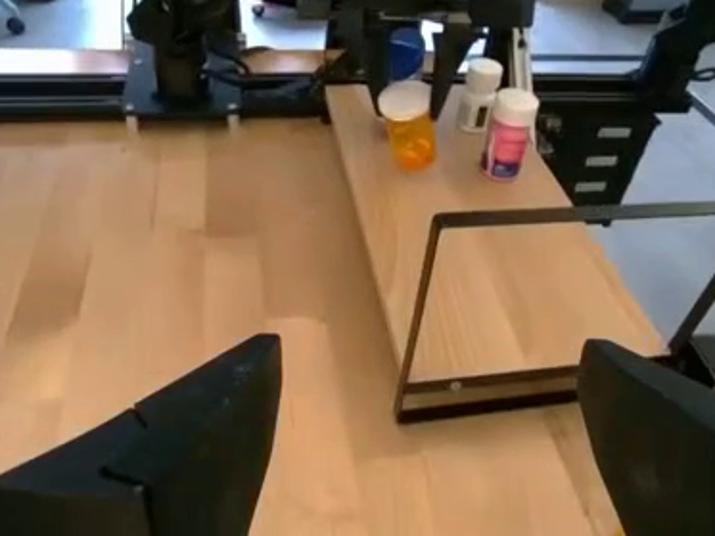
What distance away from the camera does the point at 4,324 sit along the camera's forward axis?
48.3 cm

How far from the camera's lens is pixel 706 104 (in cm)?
303.1

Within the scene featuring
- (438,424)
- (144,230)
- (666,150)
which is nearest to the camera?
(438,424)

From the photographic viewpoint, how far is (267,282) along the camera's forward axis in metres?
0.539

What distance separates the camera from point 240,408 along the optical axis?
0.084 metres

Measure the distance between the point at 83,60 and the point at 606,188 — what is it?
0.733 metres

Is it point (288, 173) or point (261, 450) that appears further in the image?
point (288, 173)

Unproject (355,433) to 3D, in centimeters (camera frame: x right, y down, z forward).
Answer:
(-0.1, 11.5, 43.4)

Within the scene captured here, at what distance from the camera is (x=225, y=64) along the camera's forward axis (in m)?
0.755

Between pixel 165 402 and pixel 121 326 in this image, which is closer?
pixel 165 402

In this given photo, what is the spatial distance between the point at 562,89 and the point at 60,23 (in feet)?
10.081

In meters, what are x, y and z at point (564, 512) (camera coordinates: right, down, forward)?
(0.135, 0.159, 0.401)

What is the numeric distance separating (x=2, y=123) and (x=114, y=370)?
0.397 metres

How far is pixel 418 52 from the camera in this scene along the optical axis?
59.6cm

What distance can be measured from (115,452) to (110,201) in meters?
0.586

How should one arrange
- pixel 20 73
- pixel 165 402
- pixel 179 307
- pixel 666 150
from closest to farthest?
pixel 165 402
pixel 179 307
pixel 20 73
pixel 666 150

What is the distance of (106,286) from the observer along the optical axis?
521 mm

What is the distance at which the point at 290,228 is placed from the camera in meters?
0.595

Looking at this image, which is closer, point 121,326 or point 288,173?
point 121,326

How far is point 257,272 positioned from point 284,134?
23.7cm

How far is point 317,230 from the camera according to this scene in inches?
23.46

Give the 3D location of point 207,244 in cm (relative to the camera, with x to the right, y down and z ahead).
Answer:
(-13.6, -2.2, 57.0)

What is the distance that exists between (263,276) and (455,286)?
16.9 centimetres
